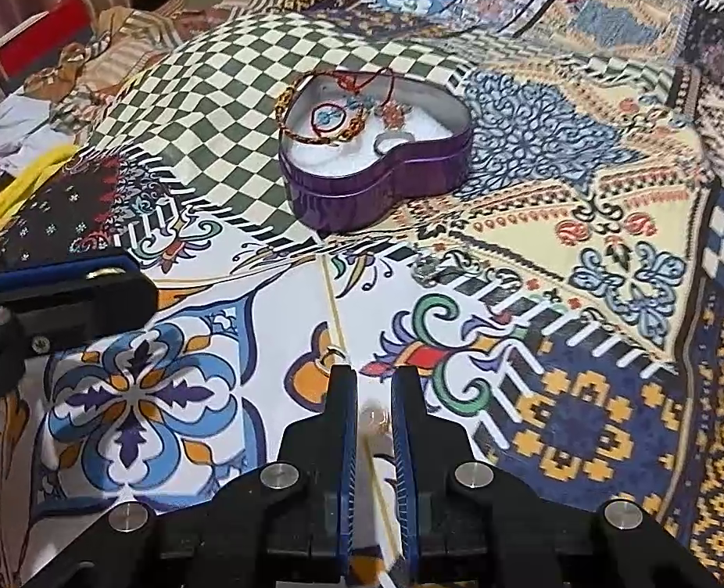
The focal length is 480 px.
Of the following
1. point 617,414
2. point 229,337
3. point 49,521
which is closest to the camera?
point 49,521

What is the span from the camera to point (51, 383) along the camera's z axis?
0.150 m

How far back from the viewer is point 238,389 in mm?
152

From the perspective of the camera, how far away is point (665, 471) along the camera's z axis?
12.6cm

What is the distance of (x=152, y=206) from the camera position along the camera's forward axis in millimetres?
242

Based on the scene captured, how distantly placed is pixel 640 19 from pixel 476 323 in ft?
1.898

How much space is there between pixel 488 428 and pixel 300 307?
0.079 m

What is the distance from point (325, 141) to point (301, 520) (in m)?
0.191

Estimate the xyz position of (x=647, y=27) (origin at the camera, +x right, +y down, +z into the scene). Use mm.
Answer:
(372, -337, 474)

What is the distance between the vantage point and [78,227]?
23.2 cm

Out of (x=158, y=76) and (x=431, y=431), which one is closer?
(x=431, y=431)

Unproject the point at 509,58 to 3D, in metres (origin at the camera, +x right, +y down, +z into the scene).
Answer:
(0.122, -0.193, 0.351)

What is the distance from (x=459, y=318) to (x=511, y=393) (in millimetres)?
34

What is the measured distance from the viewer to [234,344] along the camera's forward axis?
0.541 ft

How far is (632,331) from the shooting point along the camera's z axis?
0.545 feet

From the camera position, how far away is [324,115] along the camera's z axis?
25.0 centimetres

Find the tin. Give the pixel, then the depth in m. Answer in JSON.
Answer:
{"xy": [381, 200], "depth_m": 0.227}
